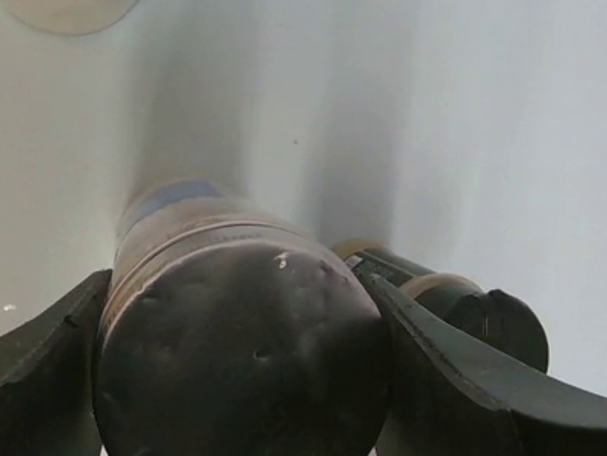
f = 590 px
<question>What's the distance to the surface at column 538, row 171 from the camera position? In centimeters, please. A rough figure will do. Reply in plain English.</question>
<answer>From the viewpoint of this photo, the surface at column 538, row 171 is 30 cm away.</answer>
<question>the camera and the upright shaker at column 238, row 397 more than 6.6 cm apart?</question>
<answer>Yes</answer>
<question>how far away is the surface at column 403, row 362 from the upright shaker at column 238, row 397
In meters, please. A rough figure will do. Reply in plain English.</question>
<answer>The Euclidean distance from the upright shaker at column 238, row 397 to the surface at column 403, row 362 measures 0.03 m.</answer>
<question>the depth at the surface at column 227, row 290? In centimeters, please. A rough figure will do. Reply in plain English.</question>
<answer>From the viewpoint of this photo, the surface at column 227, row 290 is 10 cm away.</answer>
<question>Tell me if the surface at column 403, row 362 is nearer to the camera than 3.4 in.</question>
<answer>No</answer>
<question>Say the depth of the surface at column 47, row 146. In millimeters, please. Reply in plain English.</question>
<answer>Looking through the camera, the surface at column 47, row 146 is about 229 mm away.</answer>
